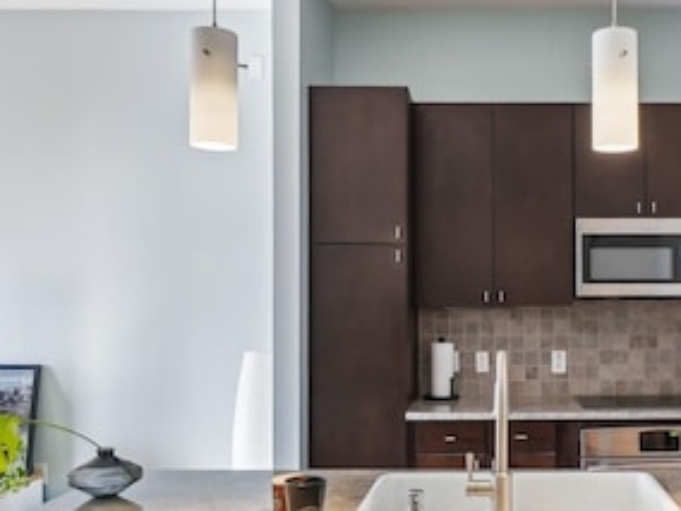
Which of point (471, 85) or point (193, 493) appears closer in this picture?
point (193, 493)

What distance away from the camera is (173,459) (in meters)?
4.81

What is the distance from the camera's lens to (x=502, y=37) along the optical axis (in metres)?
4.56

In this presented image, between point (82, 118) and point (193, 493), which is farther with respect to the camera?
point (82, 118)

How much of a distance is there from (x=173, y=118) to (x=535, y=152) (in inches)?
75.9

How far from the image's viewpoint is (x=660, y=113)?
4.15 metres

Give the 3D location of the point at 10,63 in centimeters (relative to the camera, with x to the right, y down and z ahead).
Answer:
(-167, -99, 506)

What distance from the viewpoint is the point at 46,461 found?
4935 millimetres

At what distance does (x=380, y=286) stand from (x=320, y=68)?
1.15m

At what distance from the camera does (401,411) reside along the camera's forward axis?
3.88 metres

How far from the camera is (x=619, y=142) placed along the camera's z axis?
2.07m

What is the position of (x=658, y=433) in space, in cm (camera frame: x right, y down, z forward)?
(143, 80, 379)

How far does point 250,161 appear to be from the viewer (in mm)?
4839

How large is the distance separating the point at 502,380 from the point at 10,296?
11.9ft

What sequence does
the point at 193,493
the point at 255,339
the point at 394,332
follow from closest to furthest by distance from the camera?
the point at 193,493
the point at 394,332
the point at 255,339

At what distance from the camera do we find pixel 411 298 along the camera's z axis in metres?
4.19

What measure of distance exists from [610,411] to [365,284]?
4.07ft

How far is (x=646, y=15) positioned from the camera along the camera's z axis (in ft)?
14.6

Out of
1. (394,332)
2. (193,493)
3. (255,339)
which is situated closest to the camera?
(193,493)

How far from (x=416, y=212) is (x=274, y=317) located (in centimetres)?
88

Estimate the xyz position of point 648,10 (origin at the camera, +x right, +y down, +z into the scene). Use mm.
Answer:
(1587, -1267, 4429)

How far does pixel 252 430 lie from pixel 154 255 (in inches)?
46.8
